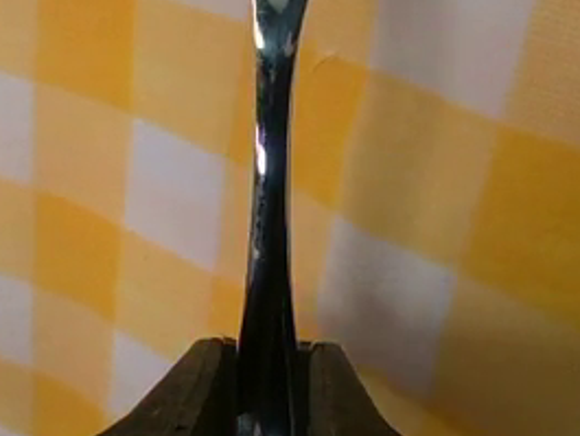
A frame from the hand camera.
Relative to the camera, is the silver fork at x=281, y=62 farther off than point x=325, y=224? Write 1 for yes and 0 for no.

0

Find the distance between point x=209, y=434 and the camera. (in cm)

11.1 centimeters

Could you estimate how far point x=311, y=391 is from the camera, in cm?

11.9 centimeters

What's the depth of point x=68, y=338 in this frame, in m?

0.203 meters

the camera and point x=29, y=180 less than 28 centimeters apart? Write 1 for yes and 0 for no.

1

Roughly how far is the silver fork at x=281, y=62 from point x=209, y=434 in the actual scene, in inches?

2.1 inches

